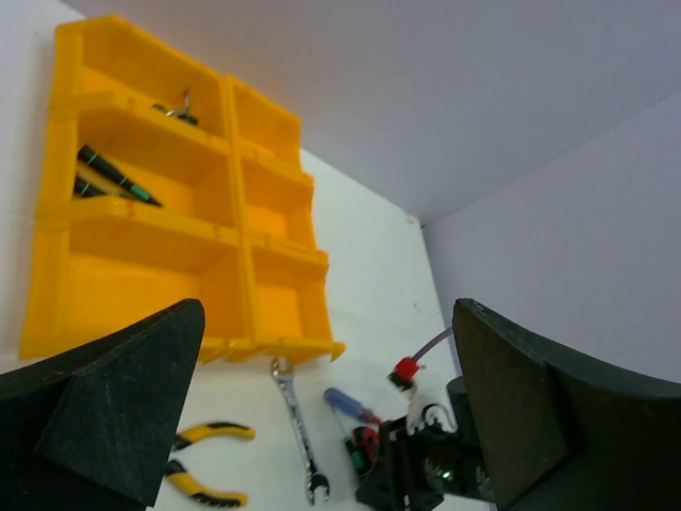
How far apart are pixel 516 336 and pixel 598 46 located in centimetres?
74.2

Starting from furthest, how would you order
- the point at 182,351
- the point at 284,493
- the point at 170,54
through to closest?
the point at 170,54, the point at 284,493, the point at 182,351

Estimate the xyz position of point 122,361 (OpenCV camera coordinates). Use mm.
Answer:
(-51, 23, 96)

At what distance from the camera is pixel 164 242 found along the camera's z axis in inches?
15.42

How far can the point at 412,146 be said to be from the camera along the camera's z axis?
0.79m

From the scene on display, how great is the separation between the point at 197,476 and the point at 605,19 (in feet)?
2.62

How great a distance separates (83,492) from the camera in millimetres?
83

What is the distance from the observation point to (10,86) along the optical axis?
0.40 m

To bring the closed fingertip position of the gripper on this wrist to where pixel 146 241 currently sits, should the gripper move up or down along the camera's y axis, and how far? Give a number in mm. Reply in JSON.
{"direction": "up", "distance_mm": 35}

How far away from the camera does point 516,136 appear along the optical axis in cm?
80.5

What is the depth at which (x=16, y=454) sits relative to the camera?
2.58 inches

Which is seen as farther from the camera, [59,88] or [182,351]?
[59,88]

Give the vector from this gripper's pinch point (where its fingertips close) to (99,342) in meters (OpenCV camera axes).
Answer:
(-0.054, 0.004, -0.048)

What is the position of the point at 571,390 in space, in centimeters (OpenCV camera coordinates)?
(4.0, 2.3, 7.2)

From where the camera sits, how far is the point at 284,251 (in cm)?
48.1

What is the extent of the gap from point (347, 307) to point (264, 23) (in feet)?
1.37

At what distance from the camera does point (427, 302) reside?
87.0 centimetres

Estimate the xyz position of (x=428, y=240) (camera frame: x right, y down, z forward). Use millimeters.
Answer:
(209, -52, 1030)

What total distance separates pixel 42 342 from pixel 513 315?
30.89 inches

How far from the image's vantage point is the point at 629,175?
773 mm

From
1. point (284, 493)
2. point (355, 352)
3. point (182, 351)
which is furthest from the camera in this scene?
point (355, 352)

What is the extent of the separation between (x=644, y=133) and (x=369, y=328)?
63.9 cm

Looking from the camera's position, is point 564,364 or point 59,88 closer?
point 564,364

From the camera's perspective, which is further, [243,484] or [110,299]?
[243,484]

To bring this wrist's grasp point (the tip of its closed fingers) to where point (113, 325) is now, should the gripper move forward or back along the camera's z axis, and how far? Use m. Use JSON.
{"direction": "forward", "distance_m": 0.228}

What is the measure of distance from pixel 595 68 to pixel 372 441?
0.69 metres

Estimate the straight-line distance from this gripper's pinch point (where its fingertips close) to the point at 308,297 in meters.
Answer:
0.43
